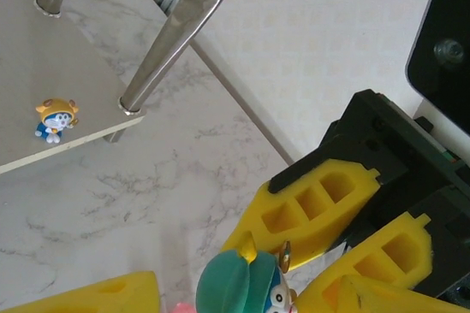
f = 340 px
I want to know how far the orange-topped figurine is from the camera.
Options: 113.5 centimetres | 30.7 centimetres | 59.0 centimetres | 16.0 centimetres
30.7 centimetres
How far do I need to slide sideways to line up with the orange-topped figurine?
Options: right 18.2 centimetres | left 18.2 centimetres
left 18.2 centimetres
